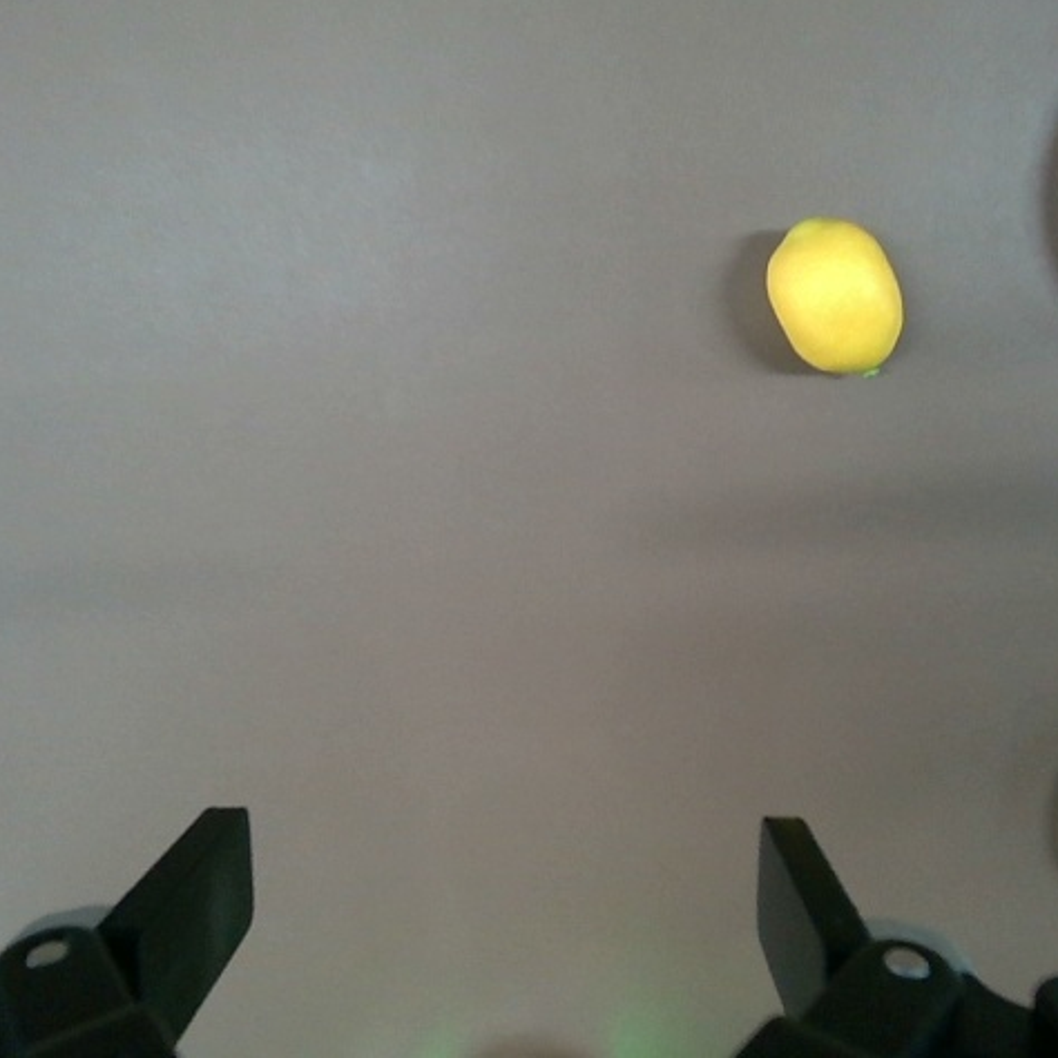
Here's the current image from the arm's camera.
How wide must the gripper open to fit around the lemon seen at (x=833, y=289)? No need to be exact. approx. 6 cm
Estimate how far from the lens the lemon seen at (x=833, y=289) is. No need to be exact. approx. 44 cm
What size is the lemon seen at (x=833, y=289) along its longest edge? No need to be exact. approx. 9 cm
